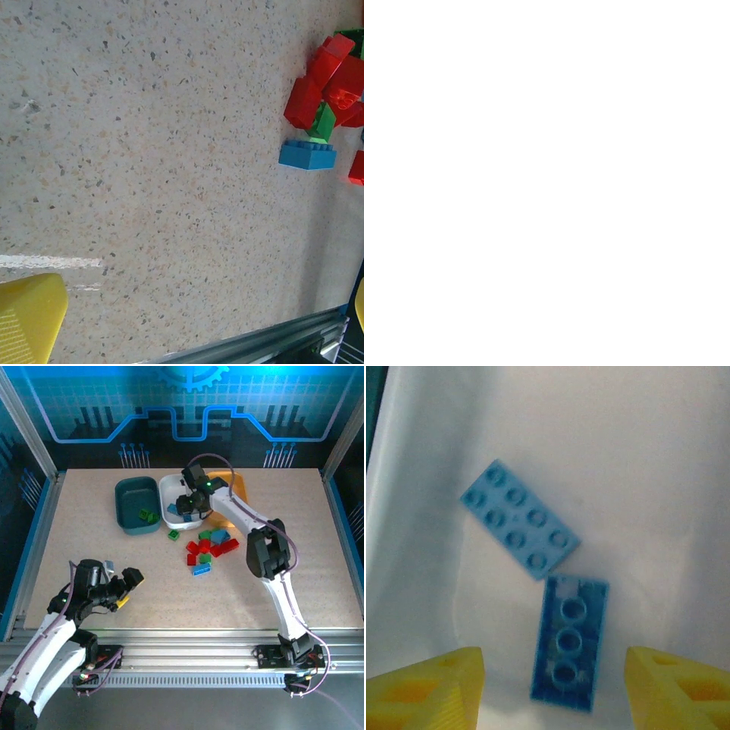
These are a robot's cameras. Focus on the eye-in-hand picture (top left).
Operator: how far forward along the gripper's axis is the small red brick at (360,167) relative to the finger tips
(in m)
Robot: around 0.356 m
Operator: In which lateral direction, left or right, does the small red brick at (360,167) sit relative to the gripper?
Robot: right
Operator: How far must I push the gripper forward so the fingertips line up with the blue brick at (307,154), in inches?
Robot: around 7.3 in
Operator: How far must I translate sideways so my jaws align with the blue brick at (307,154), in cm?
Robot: right: 8.8 cm
